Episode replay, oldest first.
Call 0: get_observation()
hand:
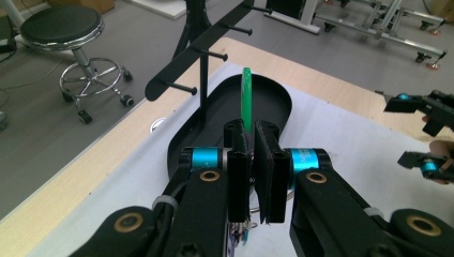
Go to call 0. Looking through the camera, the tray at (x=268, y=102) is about 484 mm away.
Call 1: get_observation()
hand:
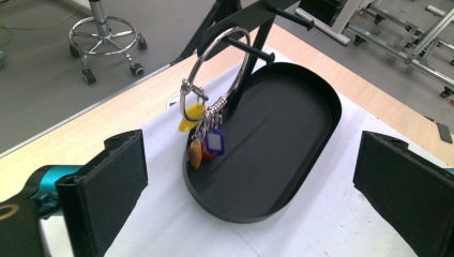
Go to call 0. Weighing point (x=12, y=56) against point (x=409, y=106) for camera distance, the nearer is point (x=409, y=106).
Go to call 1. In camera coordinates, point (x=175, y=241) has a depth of 248 mm.
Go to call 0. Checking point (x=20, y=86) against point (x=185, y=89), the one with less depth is point (x=185, y=89).
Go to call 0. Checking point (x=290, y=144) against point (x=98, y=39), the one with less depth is point (x=290, y=144).
